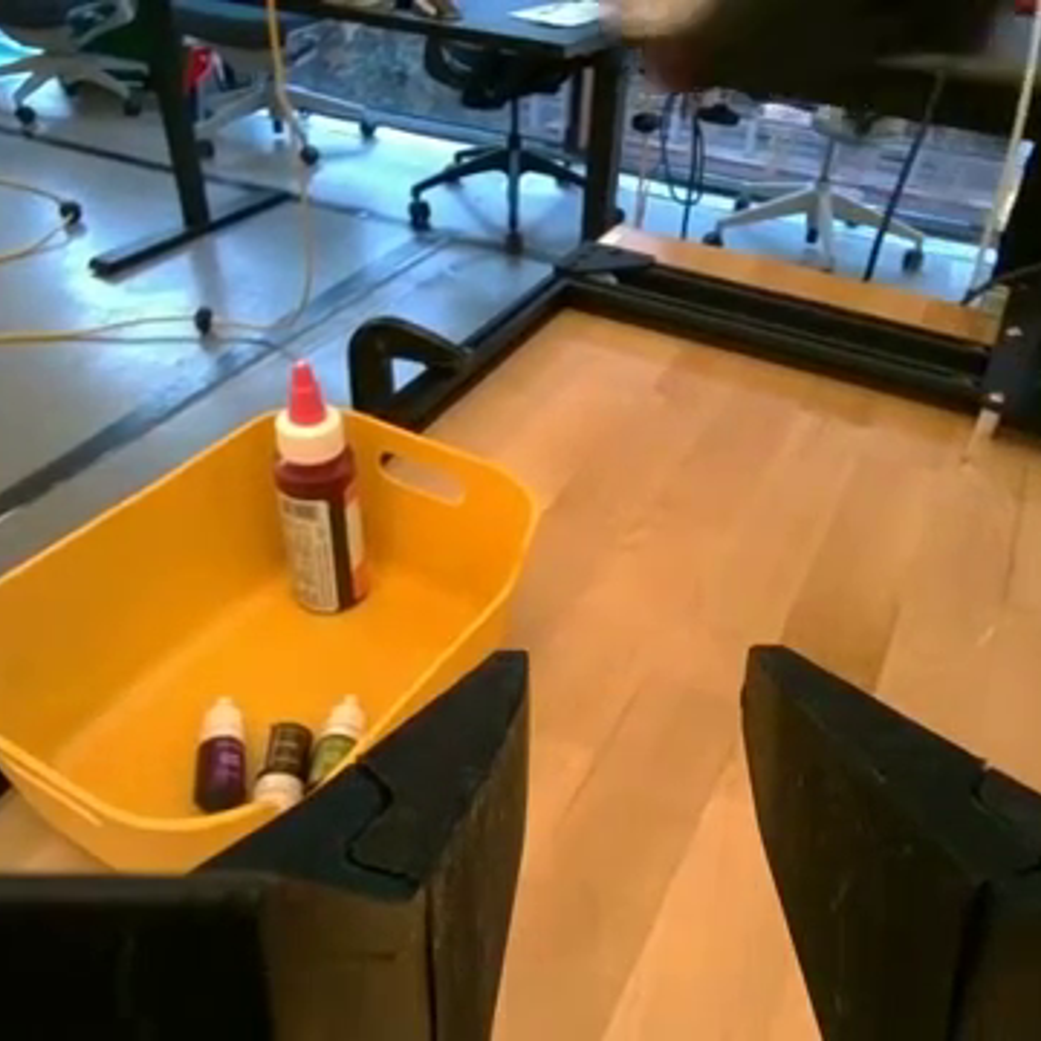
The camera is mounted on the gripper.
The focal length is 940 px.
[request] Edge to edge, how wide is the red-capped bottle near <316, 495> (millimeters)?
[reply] 31
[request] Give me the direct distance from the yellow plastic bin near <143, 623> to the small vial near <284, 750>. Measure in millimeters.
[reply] 88
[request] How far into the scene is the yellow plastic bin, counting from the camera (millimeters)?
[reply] 390
